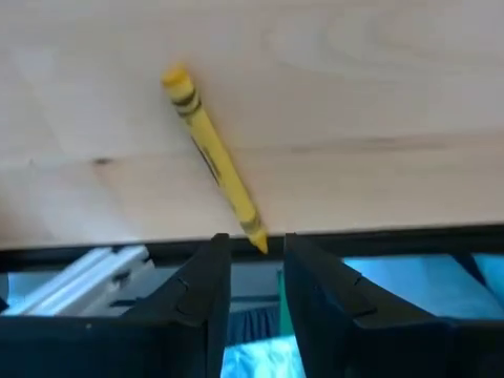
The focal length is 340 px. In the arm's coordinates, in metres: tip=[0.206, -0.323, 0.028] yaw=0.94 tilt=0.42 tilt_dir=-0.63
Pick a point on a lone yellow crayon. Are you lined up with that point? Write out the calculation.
Lone yellow crayon: pixel (210, 158)
Spot straight below the gripper: (255, 180)
Gap right in the picture ≈ -0.017 m
Gap up in the picture ≈ 0.013 m
Picture right, in the arm's axes = (cos(yaw), sin(yaw)) = (cos(0.94), sin(0.94)) = (0.590, 0.808)
Picture up, in the arm's axes = (-sin(yaw), cos(yaw)) = (-0.808, 0.590)
Move = gap right × picture right + gap up × picture up = -0.017 × (0.590, 0.808) + 0.013 × (-0.808, 0.590) = (-0.021, -0.006) m
Target = tip + move = (0.206, -0.323) + (-0.021, -0.006) = (0.185, -0.329) m
Length of the move = √((-0.021)² + (-0.006)²) = 0.022 m
Lined up (within 0.02 m)? 0.022 ≥ 0.02, so no
